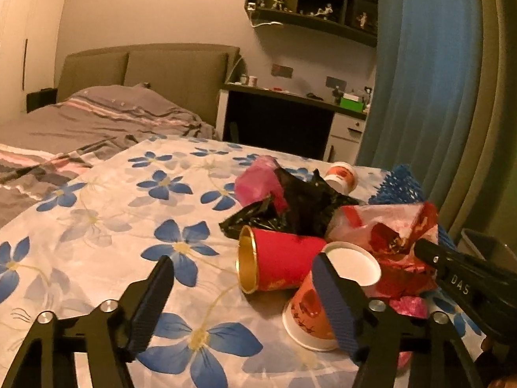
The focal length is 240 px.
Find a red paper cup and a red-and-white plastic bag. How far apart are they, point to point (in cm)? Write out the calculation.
Red paper cup: at (277, 264), depth: about 20.2 cm
Red-and-white plastic bag: at (391, 234), depth: about 19.9 cm
Difference across the image: about 11.7 cm
Depth difference = 20.2 - 19.9 = 0.3 cm
Distance = sqrt(difference across the image^2 + depth difference^2) = sqrt(11.7^2 + 0.3^2) = 11.7 cm
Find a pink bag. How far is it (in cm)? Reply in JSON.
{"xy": [257, 180], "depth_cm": 33.5}
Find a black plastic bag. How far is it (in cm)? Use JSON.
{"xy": [293, 204], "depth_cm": 23.1}
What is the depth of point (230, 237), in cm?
30.6
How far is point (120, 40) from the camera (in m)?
1.678
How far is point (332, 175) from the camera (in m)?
0.427
